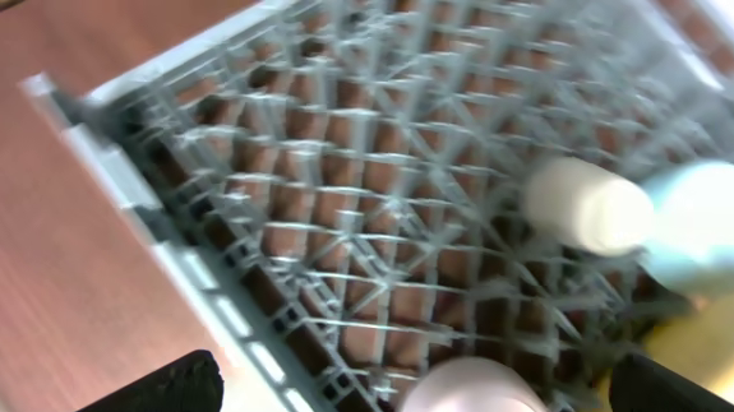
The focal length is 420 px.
[INFO] the light blue bowl at pixel x=716, y=244 depth along approach from fingertips: 0.218 meters
[INFO] the light blue bowl at pixel x=716, y=244 lateral side relative to the gripper: right
